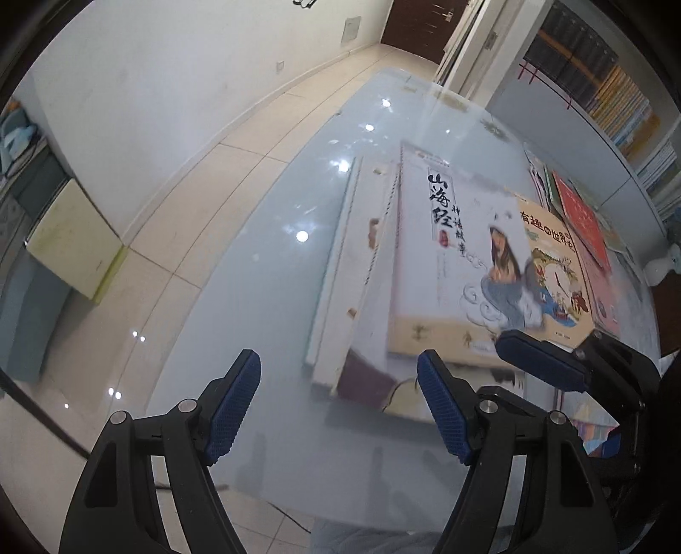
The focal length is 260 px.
viewer distance to the spot at x=529, y=139: 45.6 cm
sensor-to-spot at x=415, y=154 distance: 28.0 cm
depth at the spot at x=235, y=149: 119.0 cm
point-to-point distance the cream picture book seen at x=558, y=272–the white slab-like book seen at x=341, y=264: 28.6 cm
estimated depth of the white slab-like book seen at x=341, y=264: 19.6 cm
depth of the cream picture book seen at x=558, y=272: 25.0 cm
